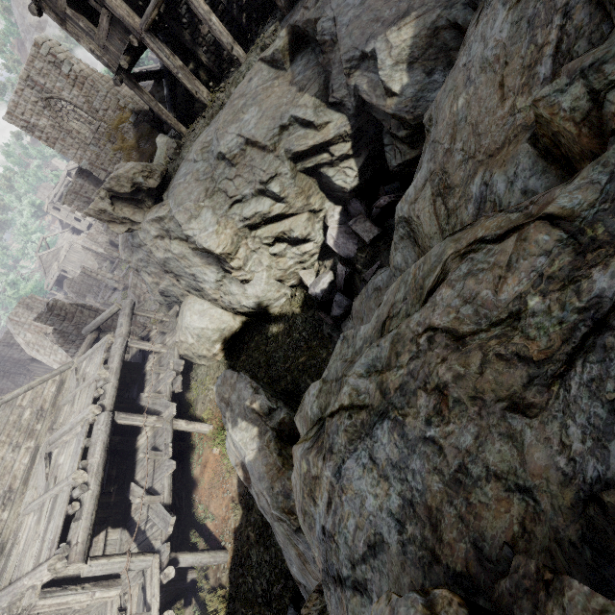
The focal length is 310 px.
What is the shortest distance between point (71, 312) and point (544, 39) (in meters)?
23.8

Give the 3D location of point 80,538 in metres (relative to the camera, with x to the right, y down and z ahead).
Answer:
(-6.25, 6.35, 8.45)

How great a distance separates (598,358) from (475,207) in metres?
2.41

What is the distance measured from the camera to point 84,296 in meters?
45.0

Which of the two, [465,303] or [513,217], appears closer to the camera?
[465,303]

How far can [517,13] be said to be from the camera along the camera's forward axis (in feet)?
11.0

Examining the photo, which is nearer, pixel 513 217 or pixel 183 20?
pixel 513 217

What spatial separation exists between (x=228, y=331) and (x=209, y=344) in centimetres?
127

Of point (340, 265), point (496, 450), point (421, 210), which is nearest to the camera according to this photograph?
point (496, 450)

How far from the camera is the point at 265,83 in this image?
10.1m

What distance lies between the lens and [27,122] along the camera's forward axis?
70.3 ft

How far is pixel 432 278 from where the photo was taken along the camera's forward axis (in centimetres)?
249

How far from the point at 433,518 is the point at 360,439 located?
66 cm

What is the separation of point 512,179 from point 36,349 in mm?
34350

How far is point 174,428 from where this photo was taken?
41.7 ft

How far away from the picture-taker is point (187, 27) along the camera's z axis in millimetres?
12672

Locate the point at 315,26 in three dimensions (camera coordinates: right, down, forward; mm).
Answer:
(236, -8127, 8891)

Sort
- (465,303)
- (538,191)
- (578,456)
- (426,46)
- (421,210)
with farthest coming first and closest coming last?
(426,46)
(421,210)
(538,191)
(465,303)
(578,456)

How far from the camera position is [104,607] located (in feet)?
32.5

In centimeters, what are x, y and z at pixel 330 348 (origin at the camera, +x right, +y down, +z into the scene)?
(77, 139, 1043)

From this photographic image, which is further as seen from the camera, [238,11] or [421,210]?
[238,11]

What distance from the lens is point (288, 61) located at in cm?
981

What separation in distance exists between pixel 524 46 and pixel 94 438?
14.0 metres
